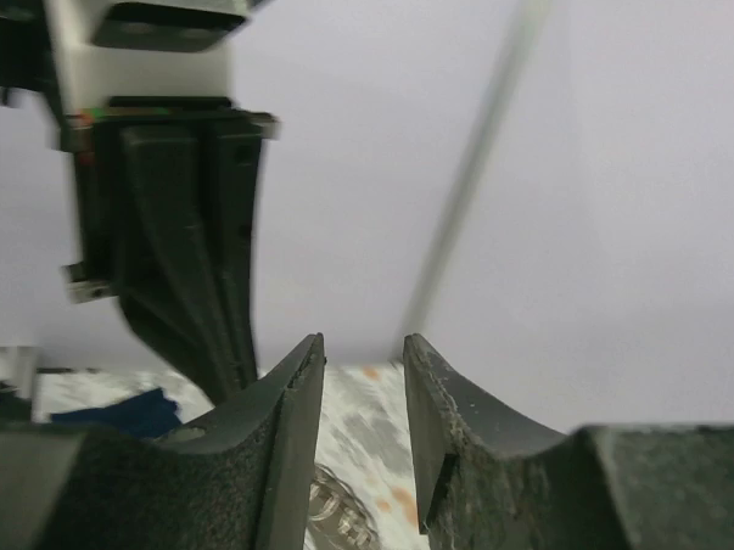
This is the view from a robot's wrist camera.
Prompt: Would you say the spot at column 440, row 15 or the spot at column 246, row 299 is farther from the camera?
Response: As for the spot at column 440, row 15 and the spot at column 246, row 299, the farther away is the spot at column 440, row 15.

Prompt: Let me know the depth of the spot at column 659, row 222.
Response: In this image, the depth of the spot at column 659, row 222 is roughly 67.7 centimeters.

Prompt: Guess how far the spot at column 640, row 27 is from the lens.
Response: Along the camera's viewing axis, the spot at column 640, row 27 is 72.5 centimeters out.

